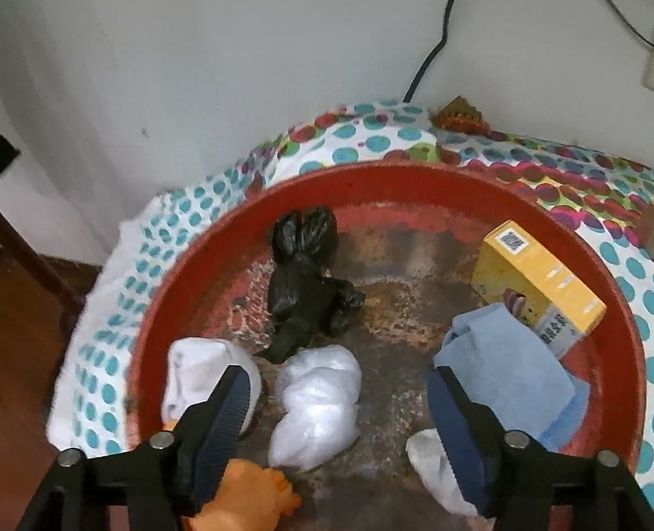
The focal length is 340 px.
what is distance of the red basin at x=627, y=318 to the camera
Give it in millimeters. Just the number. 152
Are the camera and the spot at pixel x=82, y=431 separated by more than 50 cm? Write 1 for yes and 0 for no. 0
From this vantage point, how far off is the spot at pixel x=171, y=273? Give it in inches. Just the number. 8.9
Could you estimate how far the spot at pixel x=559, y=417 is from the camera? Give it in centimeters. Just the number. 13.6
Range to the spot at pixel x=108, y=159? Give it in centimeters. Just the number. 59.0
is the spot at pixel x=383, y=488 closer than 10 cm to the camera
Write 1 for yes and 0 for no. 0
